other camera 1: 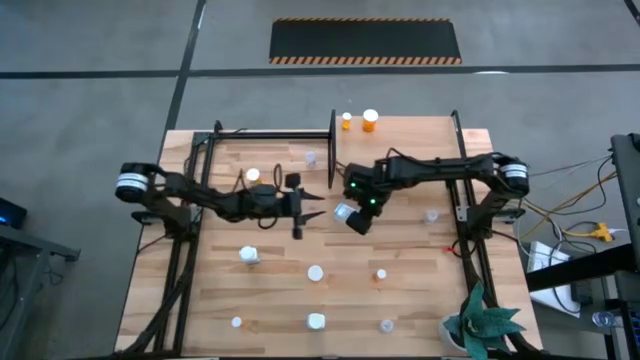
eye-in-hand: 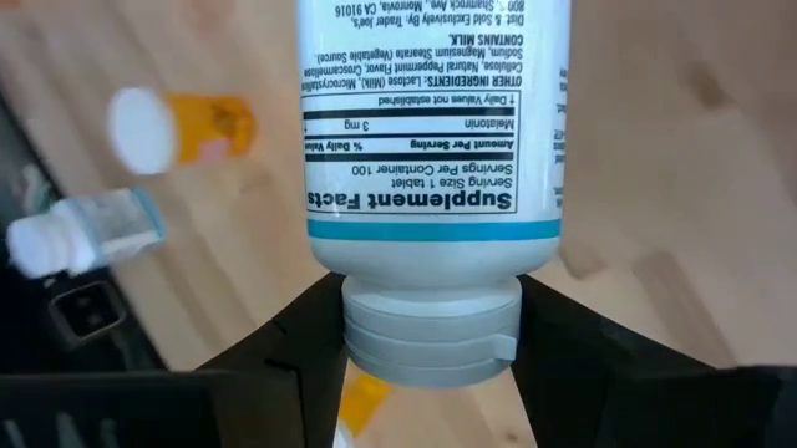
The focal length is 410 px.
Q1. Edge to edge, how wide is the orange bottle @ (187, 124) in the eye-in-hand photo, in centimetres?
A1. 3.8

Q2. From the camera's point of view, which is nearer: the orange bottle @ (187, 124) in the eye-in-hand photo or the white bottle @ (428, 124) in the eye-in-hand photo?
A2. white bottle

